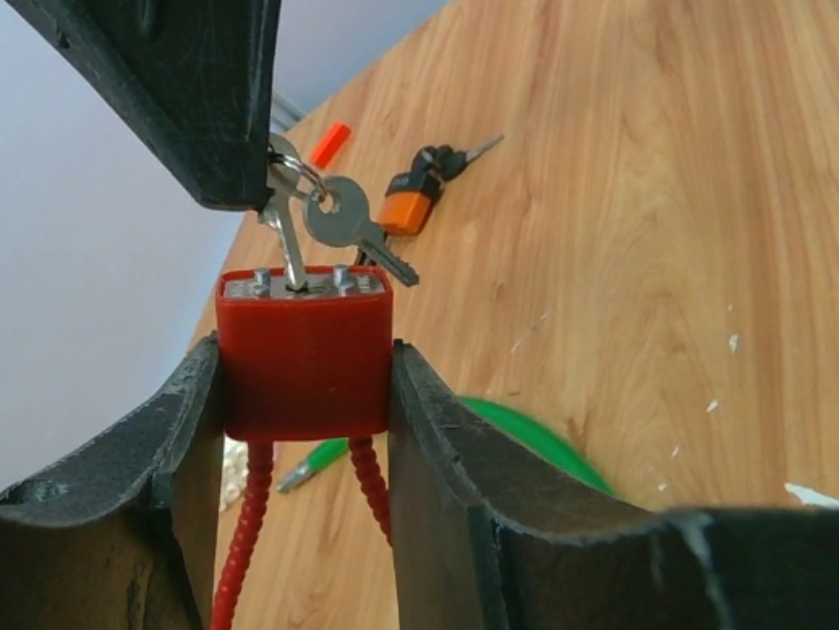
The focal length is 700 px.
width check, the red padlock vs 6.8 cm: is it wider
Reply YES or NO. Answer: NO.
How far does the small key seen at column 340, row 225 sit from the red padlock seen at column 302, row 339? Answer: 2.6 cm.
